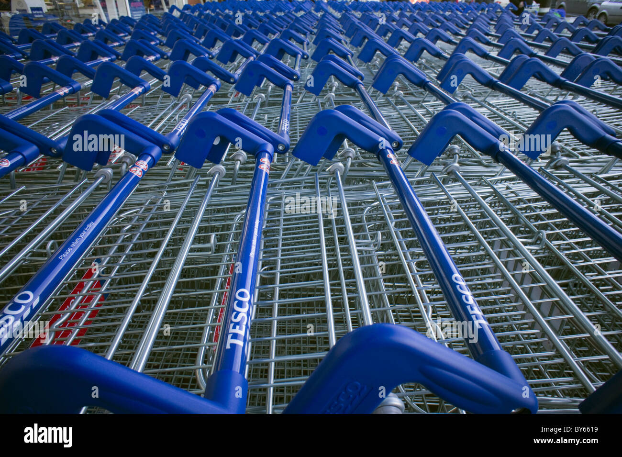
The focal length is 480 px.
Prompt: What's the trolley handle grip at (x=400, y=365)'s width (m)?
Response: ~0.063 m

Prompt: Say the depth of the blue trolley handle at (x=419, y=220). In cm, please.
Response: ~52.4 cm

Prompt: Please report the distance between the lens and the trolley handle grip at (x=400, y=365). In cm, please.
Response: ~32.6 cm

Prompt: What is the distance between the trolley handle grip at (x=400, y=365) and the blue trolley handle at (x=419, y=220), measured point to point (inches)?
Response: ~9.1 in

